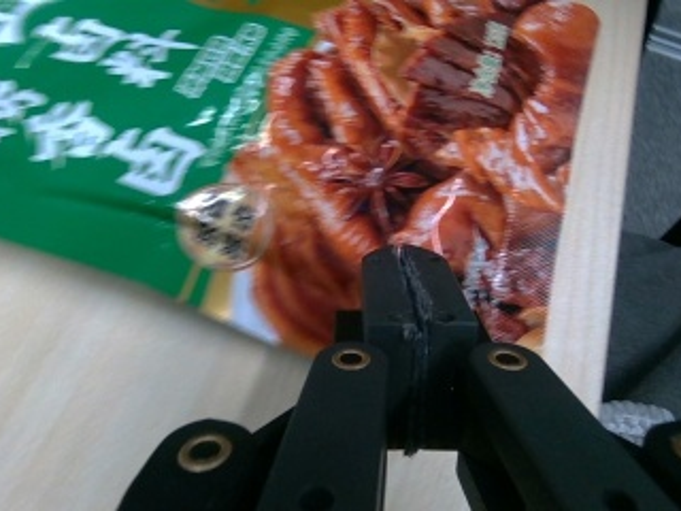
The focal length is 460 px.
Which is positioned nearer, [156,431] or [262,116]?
[156,431]

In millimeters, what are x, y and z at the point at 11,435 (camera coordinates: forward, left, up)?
(119, 83, -45)

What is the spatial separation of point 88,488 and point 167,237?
65 mm

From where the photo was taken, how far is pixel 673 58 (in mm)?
949

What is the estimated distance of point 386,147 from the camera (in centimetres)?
14.2

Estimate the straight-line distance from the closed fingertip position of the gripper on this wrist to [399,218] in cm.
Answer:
2.8

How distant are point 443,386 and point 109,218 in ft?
0.335

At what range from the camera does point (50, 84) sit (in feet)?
0.484

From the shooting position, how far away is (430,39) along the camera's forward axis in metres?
0.161

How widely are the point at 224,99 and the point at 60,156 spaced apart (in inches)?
1.97

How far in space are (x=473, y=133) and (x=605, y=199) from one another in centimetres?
5.2

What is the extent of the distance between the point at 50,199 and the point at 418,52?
123 millimetres

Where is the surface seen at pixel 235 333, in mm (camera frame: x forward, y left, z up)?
(131, 29, -22)

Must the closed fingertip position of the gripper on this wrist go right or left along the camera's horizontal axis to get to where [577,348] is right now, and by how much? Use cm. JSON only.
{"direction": "right", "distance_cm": 5.6}

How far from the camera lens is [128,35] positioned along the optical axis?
0.157m

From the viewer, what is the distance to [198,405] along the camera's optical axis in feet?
0.405

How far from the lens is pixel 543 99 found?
0.514 ft

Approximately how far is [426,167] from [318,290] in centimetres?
5.1

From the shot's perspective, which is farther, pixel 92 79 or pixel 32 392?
pixel 92 79

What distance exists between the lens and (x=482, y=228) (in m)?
0.136

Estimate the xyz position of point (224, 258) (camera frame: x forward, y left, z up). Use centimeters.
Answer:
(12.8, 3.2, -0.1)

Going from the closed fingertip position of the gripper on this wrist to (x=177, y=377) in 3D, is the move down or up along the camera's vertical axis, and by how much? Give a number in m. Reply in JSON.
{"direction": "down", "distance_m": 0.025}

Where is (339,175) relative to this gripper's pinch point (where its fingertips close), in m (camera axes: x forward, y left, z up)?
(0.024, 0.015, 0.031)

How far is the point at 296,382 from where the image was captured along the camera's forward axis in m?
0.127
